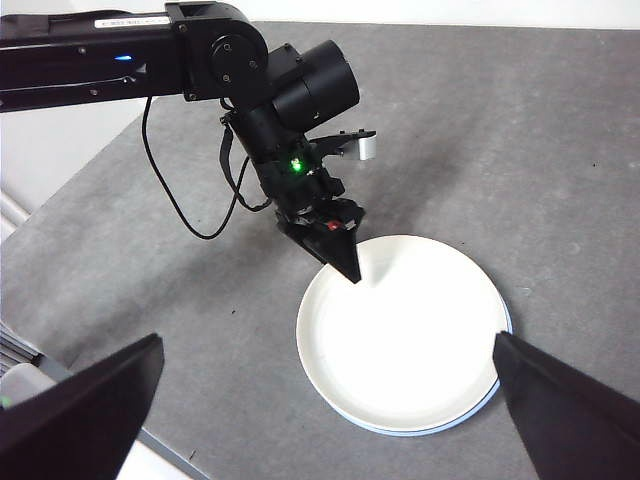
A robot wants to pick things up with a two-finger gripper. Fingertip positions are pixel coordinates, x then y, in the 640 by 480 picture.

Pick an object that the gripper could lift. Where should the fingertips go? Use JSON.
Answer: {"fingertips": [[324, 416], [344, 391]]}

